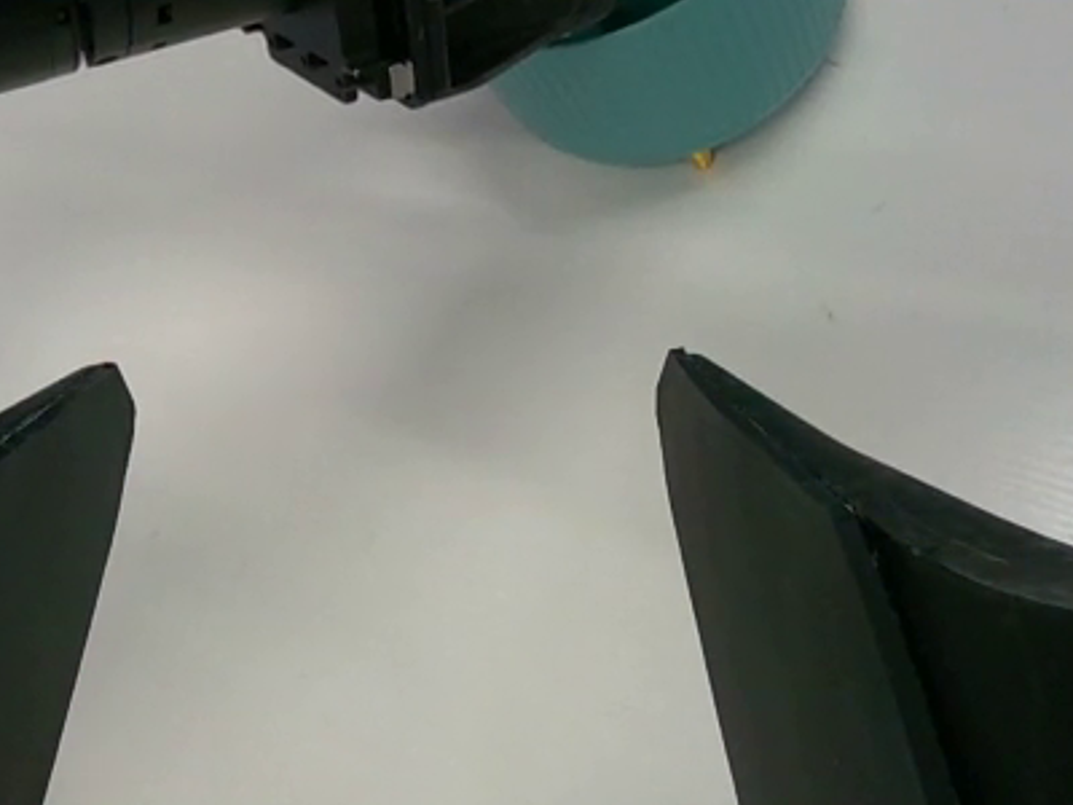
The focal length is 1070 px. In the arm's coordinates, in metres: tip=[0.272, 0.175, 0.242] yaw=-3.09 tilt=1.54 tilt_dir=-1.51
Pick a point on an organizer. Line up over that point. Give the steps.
Organizer: at (712, 38)
Where the gripper would land: (786, 722)
Gap right in the image ≈ 0.037 m (measured in the arm's xy plane; from this camera angle, the point appears left of the landing spot)
Gap up in the image ≈ 0.184 m
Image right, in the arm's axes = (cos(yaw), sin(yaw)) = (cos(-3.09), sin(-3.09)) = (-0.999, -0.052)
Image up, in the arm's axes = (-sin(yaw), cos(yaw)) = (0.052, -0.999)
Move = gap right × image right + gap up × image up = 0.037 × (-0.999, -0.052) + 0.184 × (0.052, -0.999) = (-0.027, -0.186) m
Goal = tip + move = (0.272, 0.175) + (-0.027, -0.186) = (0.245, -0.011) m
Distance to move = √((-0.027)² + (-0.186)²) = 0.188 m
Lined up already (within 0.02 m)? 0.188 ≥ 0.02, so no
